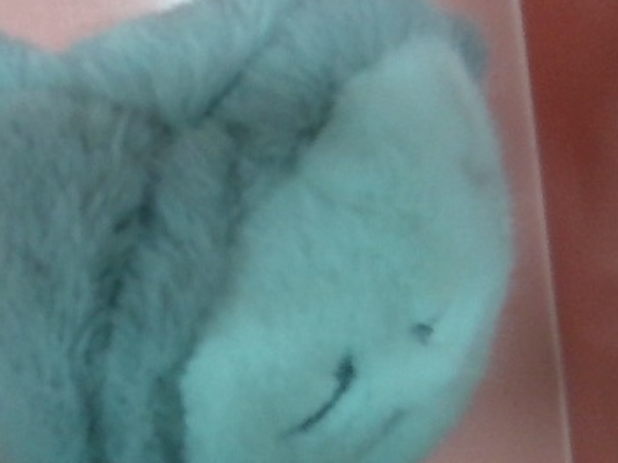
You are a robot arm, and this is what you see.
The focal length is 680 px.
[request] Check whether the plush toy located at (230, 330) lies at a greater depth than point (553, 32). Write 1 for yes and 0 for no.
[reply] 0
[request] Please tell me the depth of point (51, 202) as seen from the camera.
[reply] Looks like 8.6 cm.
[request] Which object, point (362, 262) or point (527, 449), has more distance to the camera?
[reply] Point (527, 449) is farther.
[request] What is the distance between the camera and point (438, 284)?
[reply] The camera is 9.4 cm from point (438, 284).
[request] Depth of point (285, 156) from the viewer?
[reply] 9.2 cm or so.
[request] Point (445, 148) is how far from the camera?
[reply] Close to 10.0 cm.
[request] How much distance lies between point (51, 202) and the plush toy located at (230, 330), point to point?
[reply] roughly 2.9 cm
